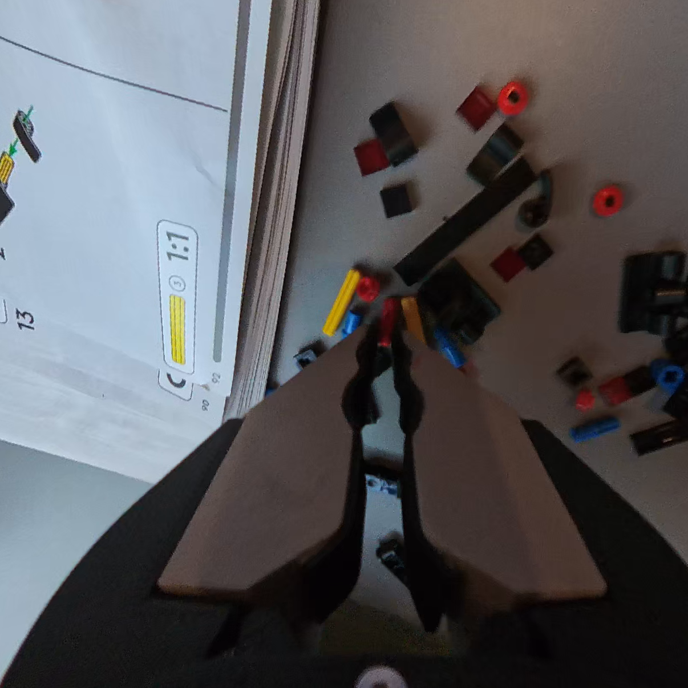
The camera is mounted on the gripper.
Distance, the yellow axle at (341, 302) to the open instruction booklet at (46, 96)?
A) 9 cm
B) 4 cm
A
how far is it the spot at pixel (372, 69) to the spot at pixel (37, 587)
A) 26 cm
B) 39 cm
A
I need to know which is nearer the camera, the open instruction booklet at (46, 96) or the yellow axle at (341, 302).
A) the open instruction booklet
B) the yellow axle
A
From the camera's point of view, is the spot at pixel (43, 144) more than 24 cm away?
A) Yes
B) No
B
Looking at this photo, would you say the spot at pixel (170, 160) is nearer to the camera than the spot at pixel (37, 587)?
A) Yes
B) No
A
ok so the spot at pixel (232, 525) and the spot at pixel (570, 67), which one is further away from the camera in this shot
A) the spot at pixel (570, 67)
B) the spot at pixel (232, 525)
A
